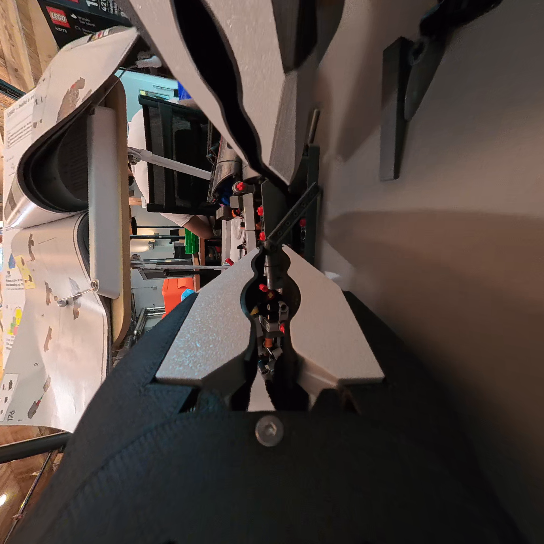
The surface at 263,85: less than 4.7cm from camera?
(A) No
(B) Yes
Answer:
(A)
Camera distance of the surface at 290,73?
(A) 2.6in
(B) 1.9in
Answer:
(A)
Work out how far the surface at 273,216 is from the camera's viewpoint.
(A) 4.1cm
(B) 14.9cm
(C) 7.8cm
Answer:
(B)
